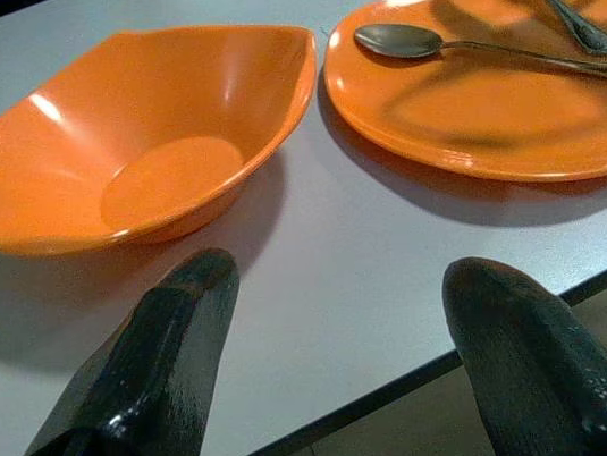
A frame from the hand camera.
Question: I want to know how far the spot at pixel (335, 199) is from the camera. [inches]
Answer: 9.5

Question: Let me check the distance from the spot at pixel (591, 285) to the spot at pixel (587, 140). [inches]
Answer: 3.1

Question: Looking at this photo, what's the depth of the spot at pixel (126, 190), in inches?
Answer: 11.1

